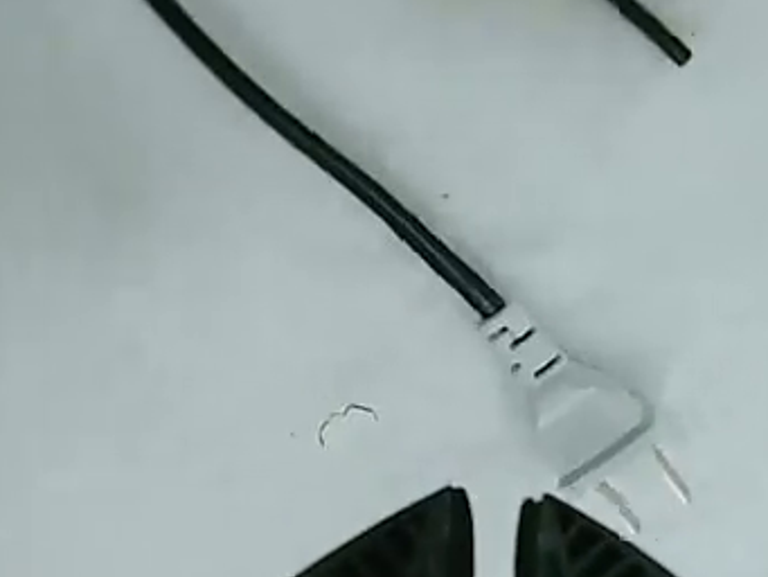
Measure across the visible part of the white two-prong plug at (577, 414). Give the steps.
Actual span ~ 2.1 cm
Edge pixels: (535, 437), (629, 388)
Span in the image = sqrt((629 - 535)**2 + (437 - 388)**2) = 106 px
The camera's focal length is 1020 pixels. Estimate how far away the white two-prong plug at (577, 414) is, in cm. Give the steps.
Distance from the camera = focal length * actual span / span in the image = 1020 * 2.1 / 106 = 20.2 cm
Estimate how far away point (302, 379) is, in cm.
20.0
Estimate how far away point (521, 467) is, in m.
0.210
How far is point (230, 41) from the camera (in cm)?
17.2
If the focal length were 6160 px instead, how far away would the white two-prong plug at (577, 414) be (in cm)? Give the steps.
Distance from the camera = focal length * actual span / span in the image = 6160 * 2.1 / 106 = 122.0 cm
